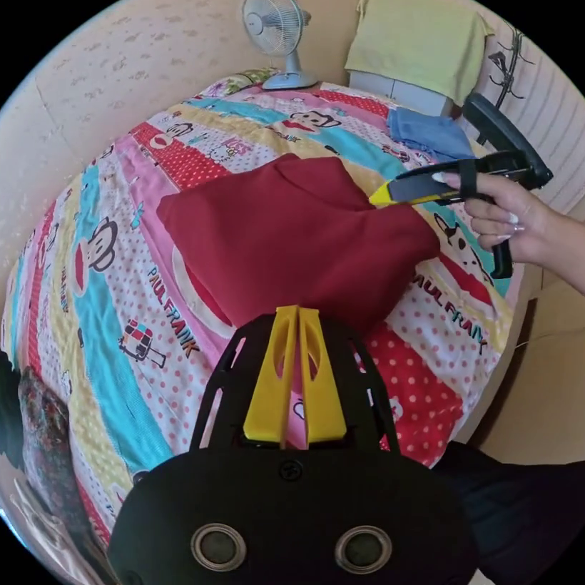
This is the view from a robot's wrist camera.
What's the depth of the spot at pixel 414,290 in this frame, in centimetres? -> ~22.9 centimetres
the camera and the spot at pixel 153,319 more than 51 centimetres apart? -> no
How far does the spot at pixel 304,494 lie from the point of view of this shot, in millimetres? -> ~35 millimetres
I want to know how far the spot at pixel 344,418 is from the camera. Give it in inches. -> ~2.4 inches
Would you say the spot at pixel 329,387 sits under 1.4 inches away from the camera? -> no
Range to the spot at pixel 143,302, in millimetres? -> ~262 millimetres
